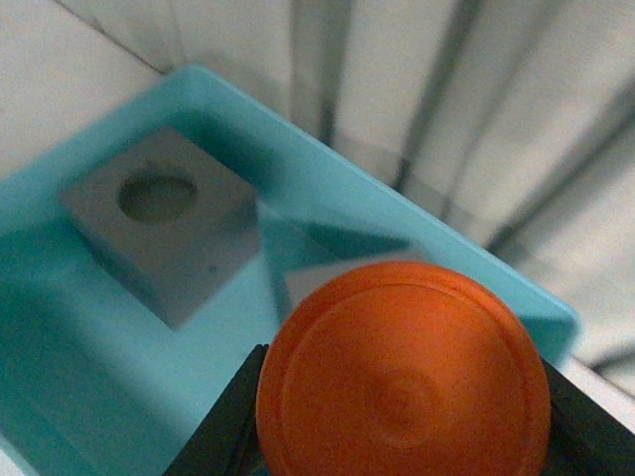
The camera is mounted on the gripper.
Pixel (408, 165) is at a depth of 35.6 centimetres.
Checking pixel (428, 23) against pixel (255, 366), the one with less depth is pixel (255, 366).
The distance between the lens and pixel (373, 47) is 28.3 centimetres.
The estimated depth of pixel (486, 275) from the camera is 30.5 centimetres.
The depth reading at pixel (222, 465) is 6.6 centimetres.
